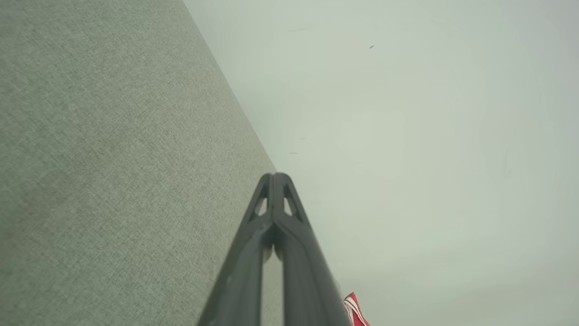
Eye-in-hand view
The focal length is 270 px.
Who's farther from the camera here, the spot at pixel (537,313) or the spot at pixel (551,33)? the spot at pixel (537,313)
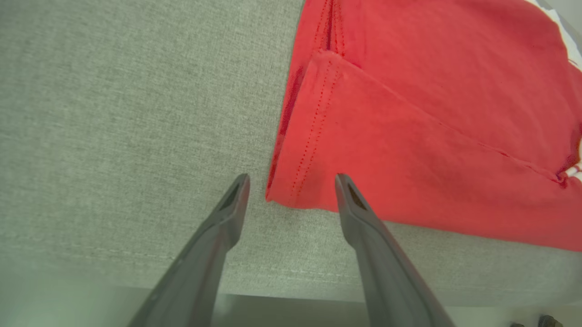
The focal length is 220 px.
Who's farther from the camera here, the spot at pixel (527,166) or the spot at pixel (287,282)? the spot at pixel (527,166)
